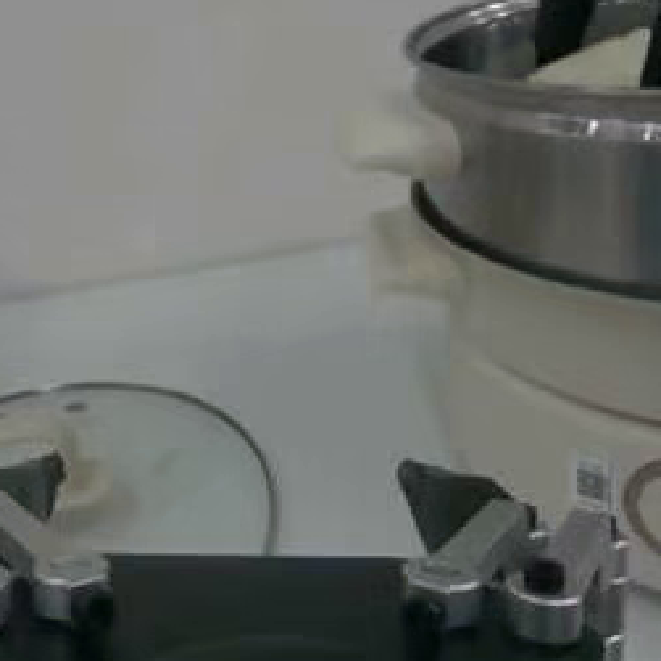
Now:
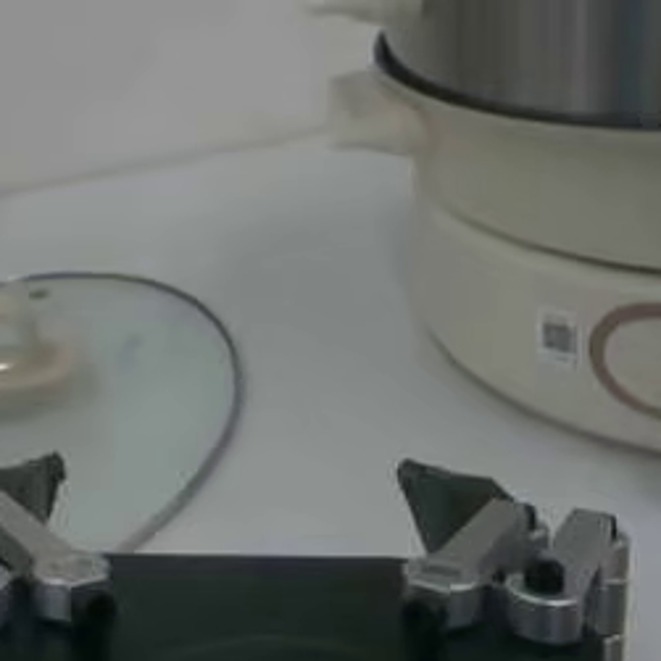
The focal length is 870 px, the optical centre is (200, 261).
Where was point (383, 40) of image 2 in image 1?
[420, 186]
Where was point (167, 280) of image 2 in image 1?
[201, 394]
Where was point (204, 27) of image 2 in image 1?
[240, 140]
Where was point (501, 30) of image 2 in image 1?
[536, 197]
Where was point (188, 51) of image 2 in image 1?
[224, 162]
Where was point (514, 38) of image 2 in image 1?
[548, 205]
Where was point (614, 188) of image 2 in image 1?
[646, 350]
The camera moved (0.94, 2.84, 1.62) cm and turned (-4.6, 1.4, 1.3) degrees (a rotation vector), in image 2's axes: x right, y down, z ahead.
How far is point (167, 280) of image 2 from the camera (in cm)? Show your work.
Match in image 1: (201, 394)
Lens distortion: small
Without the rotation = (201, 394) rotated by (4.6, -1.4, -1.3) degrees = (182, 323)
Shift in y = 323 - 280 = 43 px
Pixels from centre = 323 - 261 = 62 px
Depth = (focal length · move down - pixels from centre · move ahead) / shift = (870 · 2.84 - 62 · 1.62) / 43 = (2470.8 - 100.44) / 43 = 2370.36 / 43 = 55.1 cm
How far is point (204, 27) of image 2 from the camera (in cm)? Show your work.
Match in image 1: (240, 140)
Lens distortion: small
Without the rotation = (240, 140) rotated by (4.6, -1.4, -1.3) degrees = (216, 67)
Shift in y = 67 - 27 = 40 px
Pixels from centre = 67 - 261 = -194 px
Depth = (focal length · move down - pixels from centre · move ahead) / shift = (870 · 2.84 - (-194) · 1.62) / 40 = (2470.8 - (-314.28)) / 40 = 2785.08 / 40 = 69.6 cm
